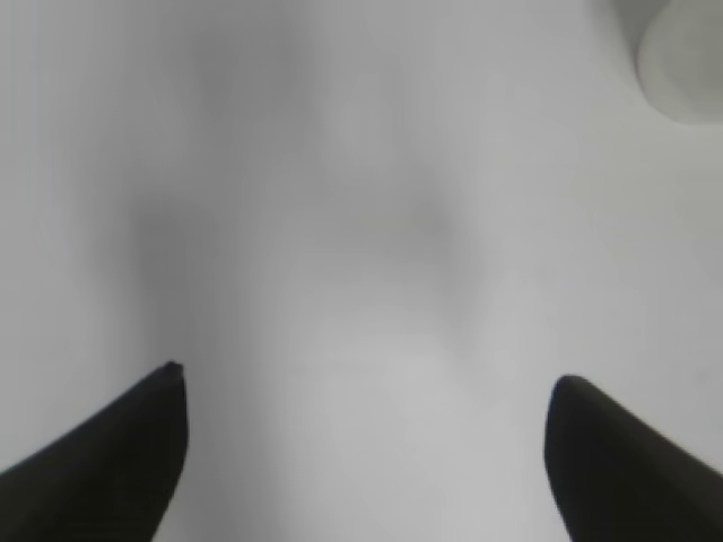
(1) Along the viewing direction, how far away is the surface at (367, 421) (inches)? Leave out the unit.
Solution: 9.4
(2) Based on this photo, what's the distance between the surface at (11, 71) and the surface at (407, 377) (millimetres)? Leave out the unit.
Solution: 226
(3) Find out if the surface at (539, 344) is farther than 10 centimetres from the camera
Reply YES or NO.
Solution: YES
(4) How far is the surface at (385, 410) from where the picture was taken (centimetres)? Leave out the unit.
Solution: 23.9
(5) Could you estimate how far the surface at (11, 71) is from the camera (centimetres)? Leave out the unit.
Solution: 25.6
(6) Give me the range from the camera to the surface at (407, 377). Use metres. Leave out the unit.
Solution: 0.238
